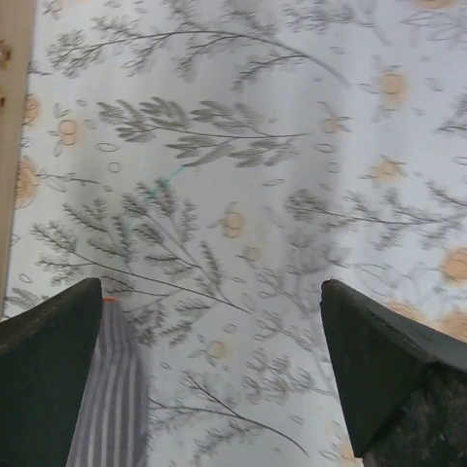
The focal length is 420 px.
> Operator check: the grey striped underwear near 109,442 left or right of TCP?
Hmm, left.
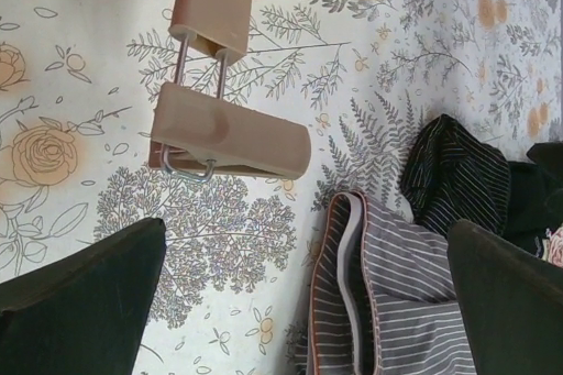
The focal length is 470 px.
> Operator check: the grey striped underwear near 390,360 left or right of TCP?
Hmm, right.
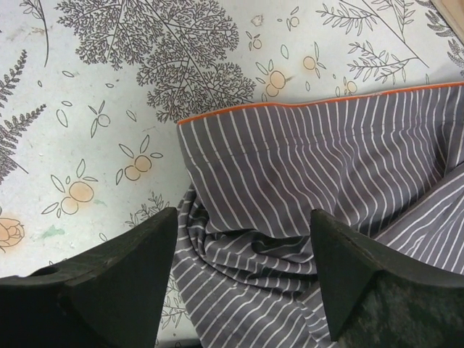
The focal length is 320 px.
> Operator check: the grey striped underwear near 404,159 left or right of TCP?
Hmm, right.
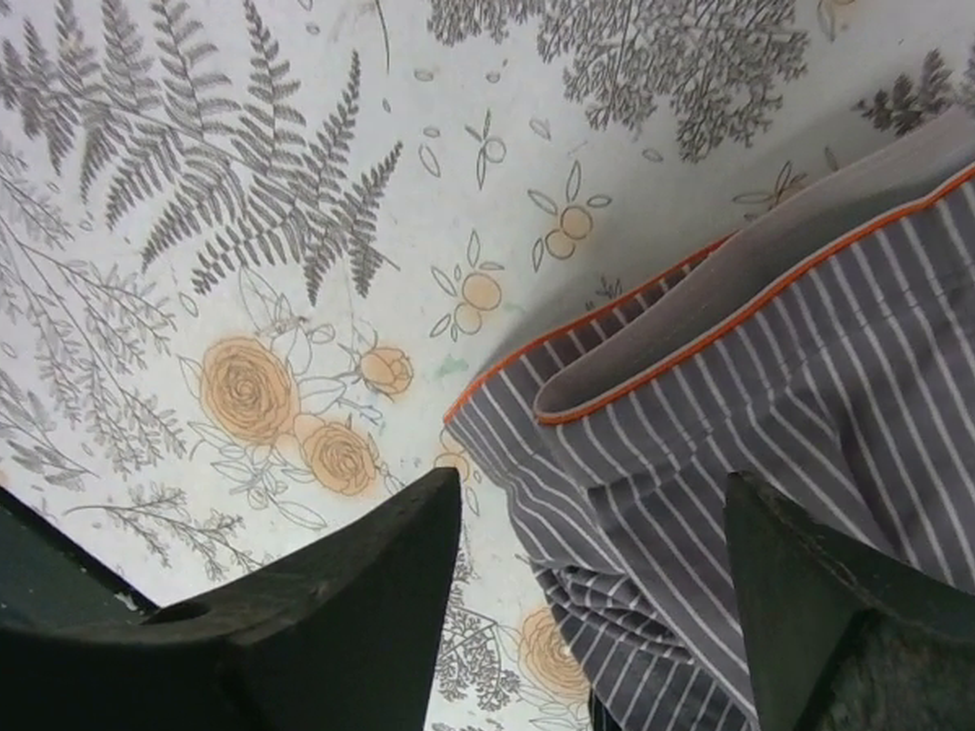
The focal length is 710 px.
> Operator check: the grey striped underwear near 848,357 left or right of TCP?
Hmm, right.
